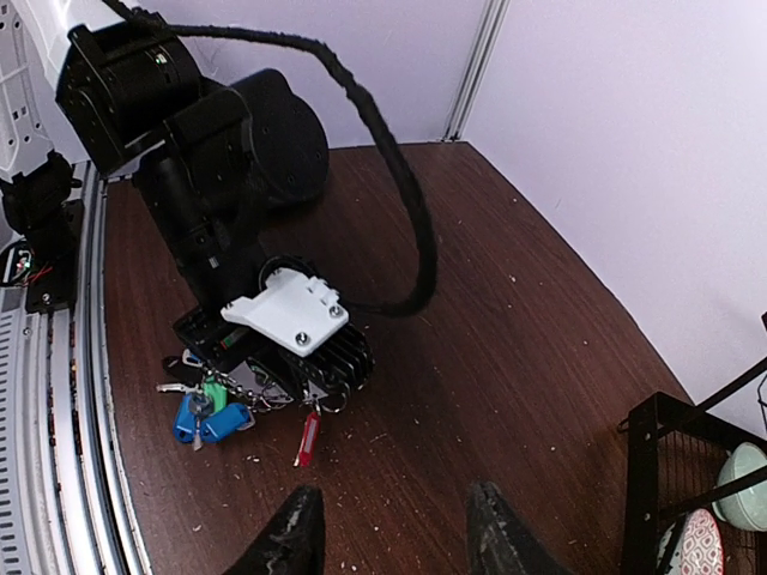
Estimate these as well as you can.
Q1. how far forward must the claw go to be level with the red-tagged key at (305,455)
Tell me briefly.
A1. To be level with the red-tagged key at (305,455), the gripper must still advance 18.6 cm.

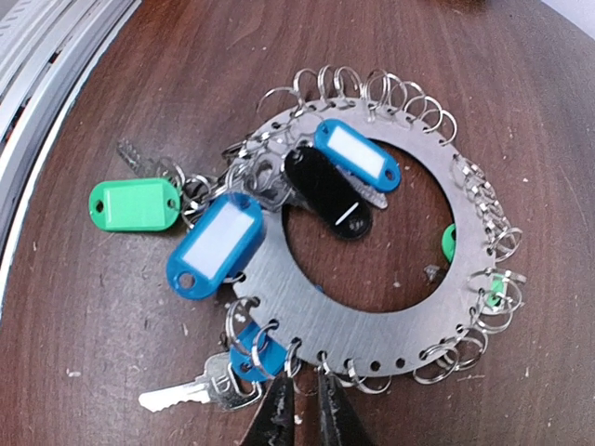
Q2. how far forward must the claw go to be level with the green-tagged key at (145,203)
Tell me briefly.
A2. To be level with the green-tagged key at (145,203), the gripper must still advance 5.3 cm.

